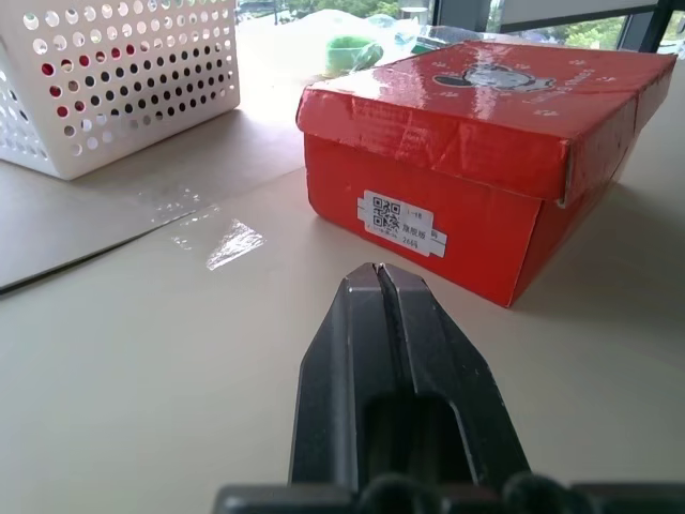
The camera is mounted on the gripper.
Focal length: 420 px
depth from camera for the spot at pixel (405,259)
22.0 centimeters.
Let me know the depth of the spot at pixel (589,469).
13.6 centimeters.
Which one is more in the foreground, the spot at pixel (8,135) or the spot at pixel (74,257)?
The spot at pixel (74,257).
